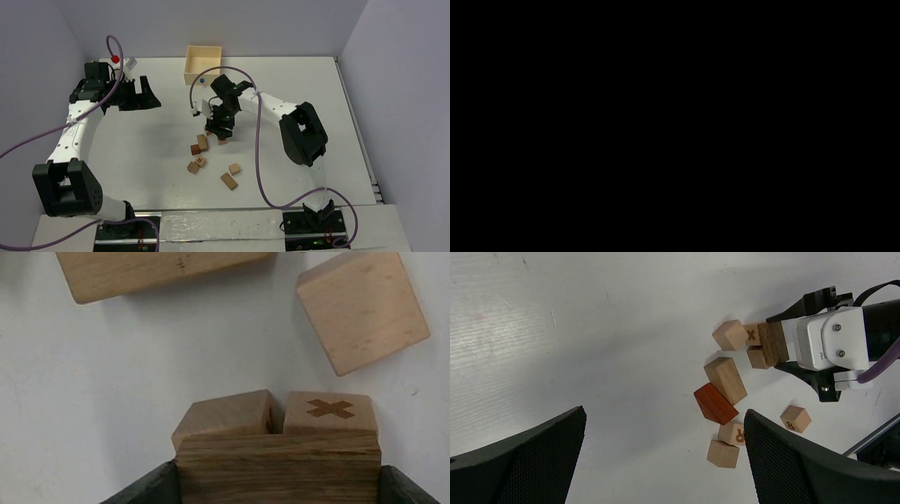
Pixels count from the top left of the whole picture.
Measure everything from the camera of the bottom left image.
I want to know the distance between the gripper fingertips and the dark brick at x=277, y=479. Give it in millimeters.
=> 8 millimeters
